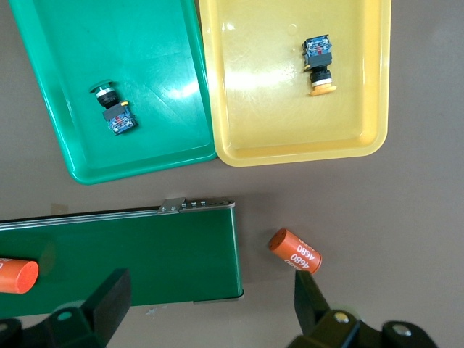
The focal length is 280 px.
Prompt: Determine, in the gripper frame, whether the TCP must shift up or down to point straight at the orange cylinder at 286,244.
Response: down

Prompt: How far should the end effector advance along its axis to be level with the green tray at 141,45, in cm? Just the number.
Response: 28.8

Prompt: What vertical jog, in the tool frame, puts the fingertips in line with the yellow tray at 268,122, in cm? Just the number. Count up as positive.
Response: 10.9

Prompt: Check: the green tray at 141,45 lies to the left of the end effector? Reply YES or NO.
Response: YES.

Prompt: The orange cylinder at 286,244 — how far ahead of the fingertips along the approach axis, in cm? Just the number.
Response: 28.3

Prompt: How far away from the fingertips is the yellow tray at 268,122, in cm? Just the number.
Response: 32.5

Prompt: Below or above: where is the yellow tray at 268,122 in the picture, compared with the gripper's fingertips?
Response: Above.

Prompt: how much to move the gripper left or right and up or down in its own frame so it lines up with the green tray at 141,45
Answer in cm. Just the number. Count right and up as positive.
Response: [-12.7, 22.5]

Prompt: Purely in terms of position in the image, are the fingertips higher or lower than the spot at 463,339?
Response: Higher.

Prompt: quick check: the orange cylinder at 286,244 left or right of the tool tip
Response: right

